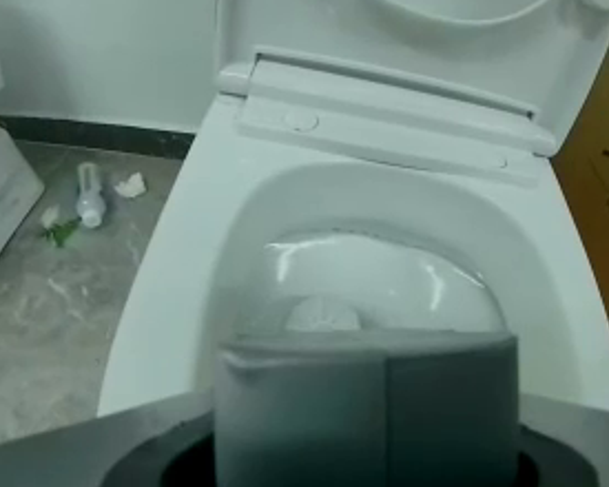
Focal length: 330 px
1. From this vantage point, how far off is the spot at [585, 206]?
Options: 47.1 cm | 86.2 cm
47.1 cm
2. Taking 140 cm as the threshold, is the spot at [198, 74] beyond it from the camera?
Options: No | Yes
No
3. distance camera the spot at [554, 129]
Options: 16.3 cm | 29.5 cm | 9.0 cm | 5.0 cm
29.5 cm
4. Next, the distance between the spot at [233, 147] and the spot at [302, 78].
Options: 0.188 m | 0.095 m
0.095 m
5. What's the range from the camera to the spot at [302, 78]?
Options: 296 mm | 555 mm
296 mm
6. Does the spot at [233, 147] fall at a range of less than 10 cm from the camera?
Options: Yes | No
No
